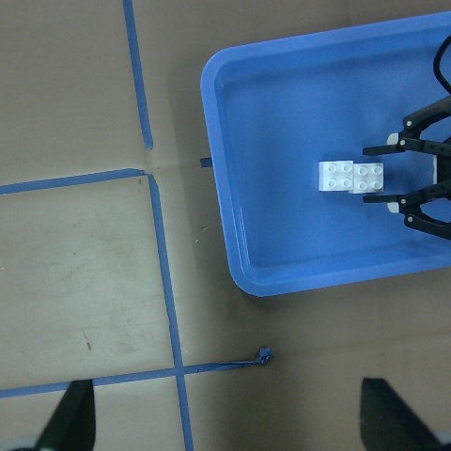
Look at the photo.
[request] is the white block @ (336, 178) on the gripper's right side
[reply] yes
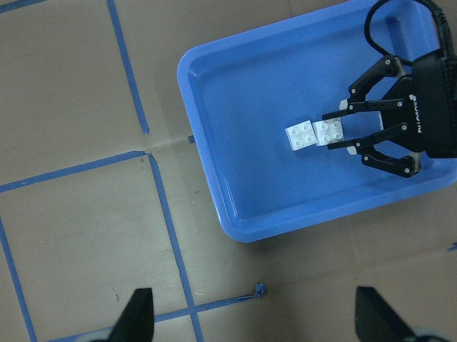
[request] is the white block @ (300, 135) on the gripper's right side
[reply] yes
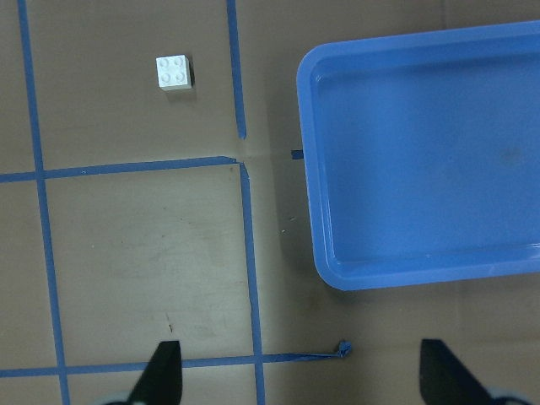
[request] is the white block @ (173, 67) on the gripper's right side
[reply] no
